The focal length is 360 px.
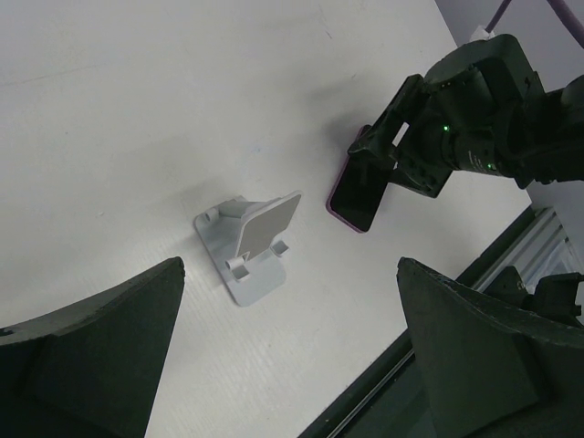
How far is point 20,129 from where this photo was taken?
31.5 cm

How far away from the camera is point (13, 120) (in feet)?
1.030

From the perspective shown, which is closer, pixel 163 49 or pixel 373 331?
pixel 163 49

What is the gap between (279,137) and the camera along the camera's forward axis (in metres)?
0.443

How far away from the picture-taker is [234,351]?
370 millimetres

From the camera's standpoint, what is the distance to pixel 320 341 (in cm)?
41.9

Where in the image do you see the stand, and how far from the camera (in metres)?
(248,242), 0.316 metres

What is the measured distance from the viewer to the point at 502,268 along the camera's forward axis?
60.4 cm

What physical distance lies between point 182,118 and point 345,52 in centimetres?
27.5

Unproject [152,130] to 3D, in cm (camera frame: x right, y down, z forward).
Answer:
(-14.7, -9.8, 37.0)

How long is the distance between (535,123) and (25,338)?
343 mm

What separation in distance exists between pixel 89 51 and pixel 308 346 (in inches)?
15.26

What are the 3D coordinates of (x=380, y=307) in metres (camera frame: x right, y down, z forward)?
(0.113, 0.108, 0.469)

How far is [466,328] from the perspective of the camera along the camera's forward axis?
0.089m

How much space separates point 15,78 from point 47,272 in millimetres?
178

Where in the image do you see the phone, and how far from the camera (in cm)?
(356,196), 47.5 cm

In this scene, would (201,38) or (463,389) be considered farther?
(201,38)

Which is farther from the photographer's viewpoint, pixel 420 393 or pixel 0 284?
pixel 420 393

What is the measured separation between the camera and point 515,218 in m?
0.652
